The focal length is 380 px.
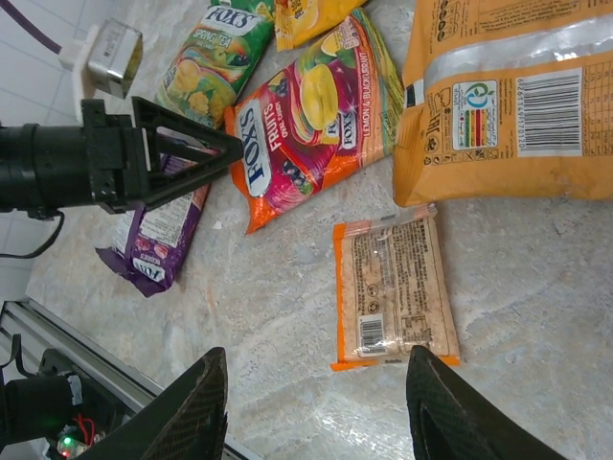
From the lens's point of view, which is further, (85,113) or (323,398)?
(323,398)

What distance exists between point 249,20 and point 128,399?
0.395 m

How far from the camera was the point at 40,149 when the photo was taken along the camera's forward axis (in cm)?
23.7

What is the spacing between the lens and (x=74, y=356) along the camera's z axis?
461 millimetres

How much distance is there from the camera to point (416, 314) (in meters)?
0.216

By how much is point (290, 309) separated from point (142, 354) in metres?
0.198

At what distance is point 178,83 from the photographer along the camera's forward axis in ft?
1.292

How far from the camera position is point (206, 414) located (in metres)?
0.083

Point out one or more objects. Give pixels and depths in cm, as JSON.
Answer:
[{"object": "printed back label", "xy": [395, 288], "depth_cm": 22.9}, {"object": "large orange pouch", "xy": [509, 106], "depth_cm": 19.6}, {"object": "purple packet", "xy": [158, 230], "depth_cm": 36.9}, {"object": "green packet", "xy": [215, 61], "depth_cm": 36.8}]

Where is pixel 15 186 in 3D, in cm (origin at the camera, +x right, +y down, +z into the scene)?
(-18.4, -2.8, 23.2)

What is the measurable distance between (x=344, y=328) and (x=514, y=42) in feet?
0.624

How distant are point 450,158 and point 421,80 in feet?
0.217

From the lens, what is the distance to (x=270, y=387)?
28.3 cm

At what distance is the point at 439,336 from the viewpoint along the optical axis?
0.209 metres

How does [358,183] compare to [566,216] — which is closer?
[566,216]

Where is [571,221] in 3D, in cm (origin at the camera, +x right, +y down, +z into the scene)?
(13.8, -0.5, 19.5)

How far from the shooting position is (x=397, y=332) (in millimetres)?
219

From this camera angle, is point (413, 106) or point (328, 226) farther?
point (328, 226)
